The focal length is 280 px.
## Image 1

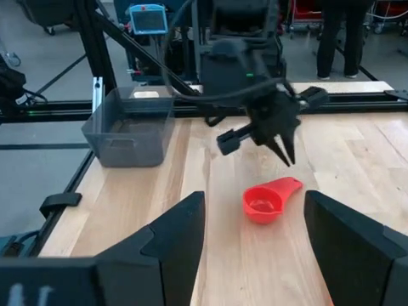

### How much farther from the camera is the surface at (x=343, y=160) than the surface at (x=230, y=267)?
The surface at (x=343, y=160) is 14.4 centimetres farther back.

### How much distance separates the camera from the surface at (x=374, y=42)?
340.0 centimetres from the camera.

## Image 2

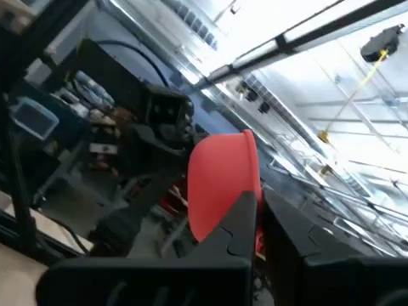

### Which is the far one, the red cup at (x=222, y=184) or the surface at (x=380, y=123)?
That's the surface at (x=380, y=123).

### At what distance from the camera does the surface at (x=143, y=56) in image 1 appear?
Depth: 58.1 centimetres.

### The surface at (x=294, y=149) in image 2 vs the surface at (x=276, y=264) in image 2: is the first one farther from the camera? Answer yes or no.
yes

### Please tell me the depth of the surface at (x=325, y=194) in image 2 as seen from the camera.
Somewhere near 517.9 centimetres.

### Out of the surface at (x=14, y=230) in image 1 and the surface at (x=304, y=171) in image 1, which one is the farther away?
The farther one is the surface at (x=14, y=230) in image 1.

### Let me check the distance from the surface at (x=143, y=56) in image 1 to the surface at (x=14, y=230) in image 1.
Roughly 144.7 centimetres in a straight line.

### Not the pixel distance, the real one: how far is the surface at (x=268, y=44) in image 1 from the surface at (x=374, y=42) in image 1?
397.4 centimetres

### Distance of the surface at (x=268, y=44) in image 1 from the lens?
The surface at (x=268, y=44) in image 1 sits about 33.2 centimetres away.

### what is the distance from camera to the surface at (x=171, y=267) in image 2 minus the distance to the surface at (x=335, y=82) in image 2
I'd say -323.0 centimetres.

